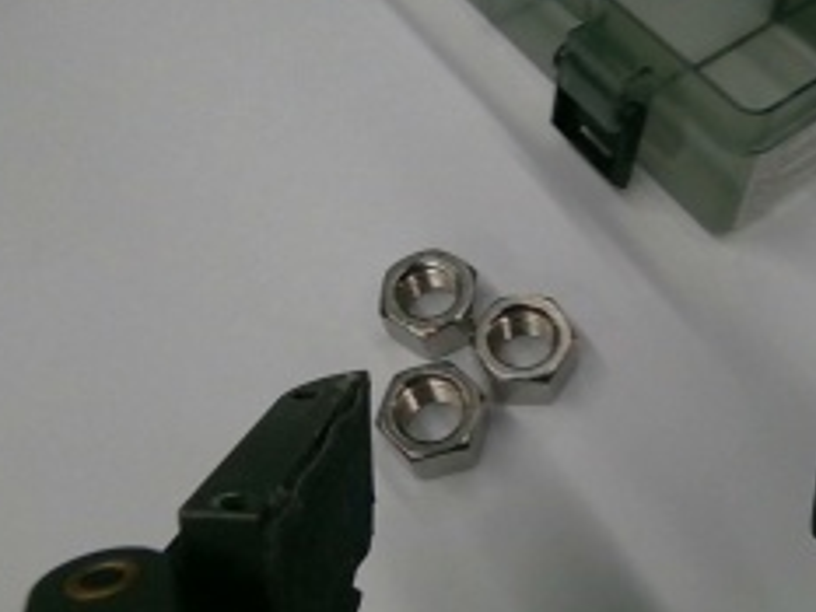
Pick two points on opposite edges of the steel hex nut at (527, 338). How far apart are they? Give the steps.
Actual size: about 2.3 cm
Edges: (527, 299), (527, 403)
Apparent size = 403 - 299 = 104 px
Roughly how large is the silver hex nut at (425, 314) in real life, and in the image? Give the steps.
Actual size: about 2.5 cm
Edges: (421, 353), (434, 249)
Apparent size = sqrt((434 - 421)^2 + (353 - 249)^2) = 105 px
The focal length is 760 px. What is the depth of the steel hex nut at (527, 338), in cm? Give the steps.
Distance = focal length * actual size / apparent size = 760 * 2.3 / 104 = 16.8 cm
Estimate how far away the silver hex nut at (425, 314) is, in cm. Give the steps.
Distance = focal length * actual size / apparent size = 760 * 2.5 / 105 = 18.1 cm
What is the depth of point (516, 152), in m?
0.198
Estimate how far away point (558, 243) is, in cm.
18.5
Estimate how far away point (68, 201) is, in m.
0.202
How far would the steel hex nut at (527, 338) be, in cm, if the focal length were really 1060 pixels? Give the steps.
Distance = focal length * actual size / apparent size = 1060 * 2.3 / 104 = 23.4 cm
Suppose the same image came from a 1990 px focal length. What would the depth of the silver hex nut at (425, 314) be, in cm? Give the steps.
Distance = focal length * actual size / apparent size = 1990 * 2.5 / 105 = 47.4 cm
